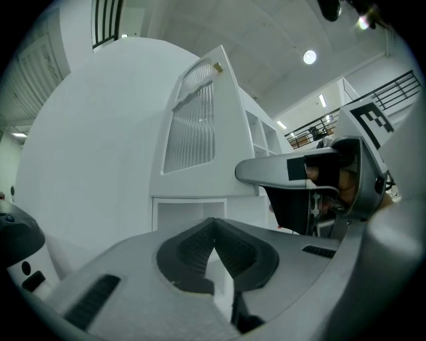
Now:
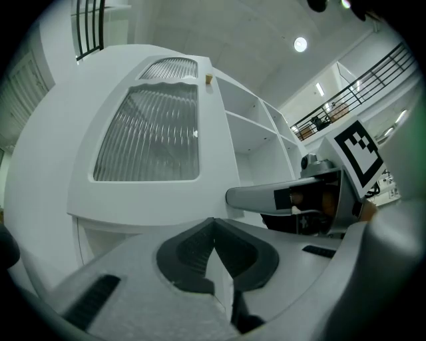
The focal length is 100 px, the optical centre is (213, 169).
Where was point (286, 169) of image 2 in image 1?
hidden
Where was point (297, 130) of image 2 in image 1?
[294, 137]
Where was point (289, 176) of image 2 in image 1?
hidden
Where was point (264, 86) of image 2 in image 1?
[269, 91]
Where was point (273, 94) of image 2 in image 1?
[276, 100]
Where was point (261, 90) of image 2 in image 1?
[266, 94]
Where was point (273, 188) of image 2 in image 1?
moved
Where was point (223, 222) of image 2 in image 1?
on the gripper
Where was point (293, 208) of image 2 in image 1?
moved
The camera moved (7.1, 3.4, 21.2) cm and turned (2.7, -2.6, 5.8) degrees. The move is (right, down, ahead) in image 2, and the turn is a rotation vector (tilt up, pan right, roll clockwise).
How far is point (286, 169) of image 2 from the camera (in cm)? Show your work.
In image 1: hidden, so can't triangulate
Depth ~ 41.5 cm
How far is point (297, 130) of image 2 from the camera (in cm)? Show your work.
In image 1: (294, 137)
Lens distortion: too large to triangulate
Depth ~ 338.2 cm
